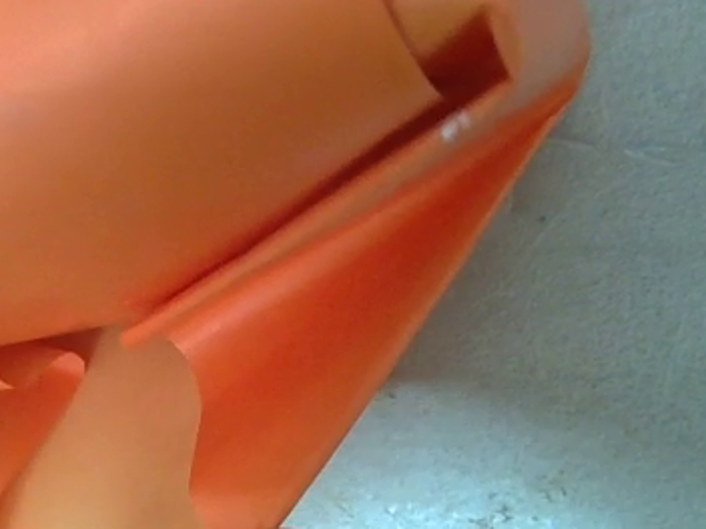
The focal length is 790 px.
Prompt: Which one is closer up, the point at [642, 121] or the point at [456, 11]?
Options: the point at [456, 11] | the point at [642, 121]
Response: the point at [456, 11]

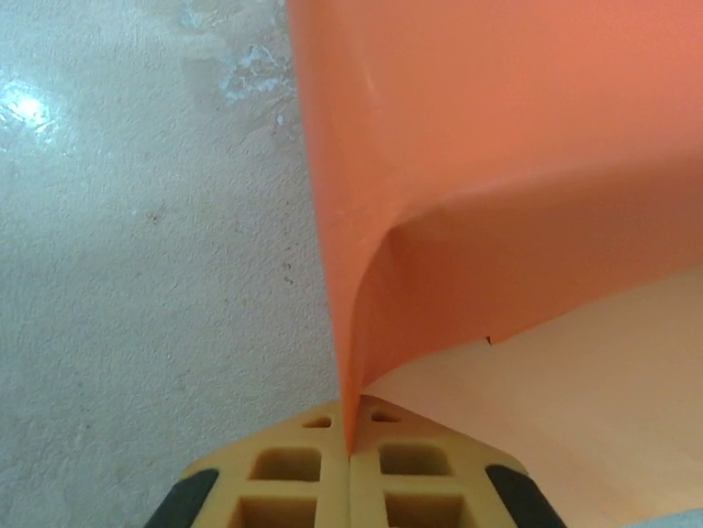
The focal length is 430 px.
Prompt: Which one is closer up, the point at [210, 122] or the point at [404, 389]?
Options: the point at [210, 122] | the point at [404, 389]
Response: the point at [404, 389]

